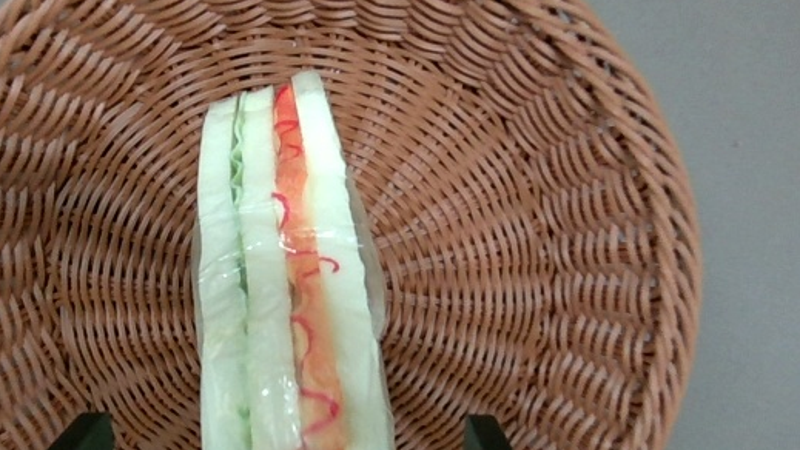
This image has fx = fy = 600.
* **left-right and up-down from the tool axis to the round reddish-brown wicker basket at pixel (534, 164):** 0.095 m to the right, then 0.066 m up
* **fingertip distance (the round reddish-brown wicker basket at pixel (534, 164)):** 0.152 m
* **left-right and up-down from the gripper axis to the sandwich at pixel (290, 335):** 0.000 m to the left, then 0.026 m up
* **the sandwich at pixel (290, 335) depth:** 0.157 m
